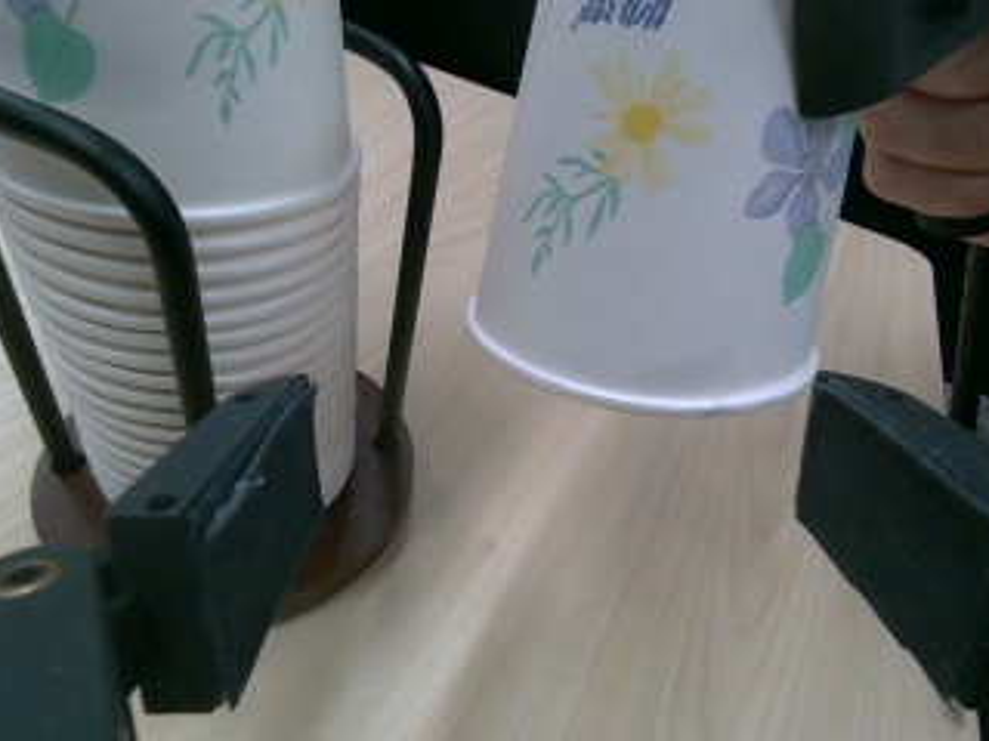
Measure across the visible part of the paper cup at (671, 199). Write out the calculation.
Actual size ≈ 5.6 cm
Edge pixels: (505, 173), (832, 225)
Apparent size = √((832 - 505)² + (225 - 173)²) = 331 px
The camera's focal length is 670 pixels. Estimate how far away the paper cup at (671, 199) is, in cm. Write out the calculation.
Depth = focal length × actual size / apparent size = 670 × 5.6 / 331 = 11.3 cm
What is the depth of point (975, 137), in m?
0.163
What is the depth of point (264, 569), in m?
0.077
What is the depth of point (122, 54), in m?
0.101
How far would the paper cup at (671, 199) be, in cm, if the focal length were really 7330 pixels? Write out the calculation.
Depth = focal length × actual size / apparent size = 7330 × 5.6 / 331 = 124.0 cm
